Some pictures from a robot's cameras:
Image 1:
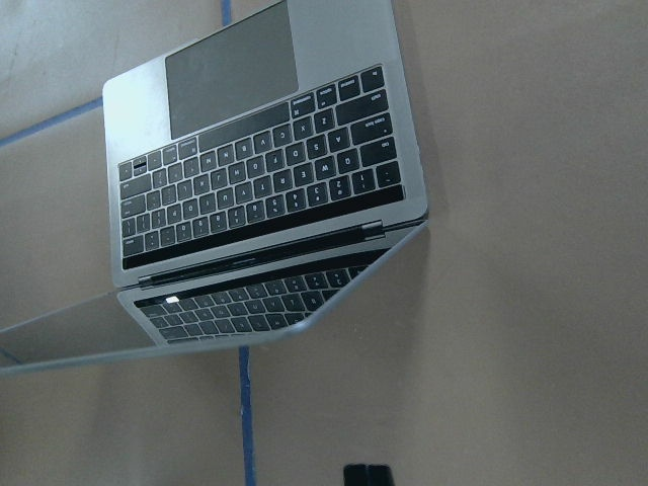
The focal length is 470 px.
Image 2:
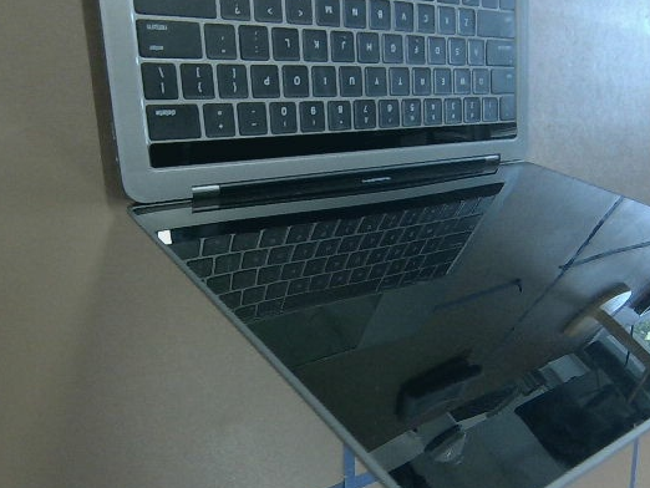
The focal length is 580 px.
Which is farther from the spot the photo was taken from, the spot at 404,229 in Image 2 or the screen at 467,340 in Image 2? The spot at 404,229 in Image 2
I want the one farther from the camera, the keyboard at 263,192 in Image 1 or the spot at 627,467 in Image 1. The keyboard at 263,192 in Image 1
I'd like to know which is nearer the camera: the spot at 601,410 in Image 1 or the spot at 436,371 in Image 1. The spot at 601,410 in Image 1
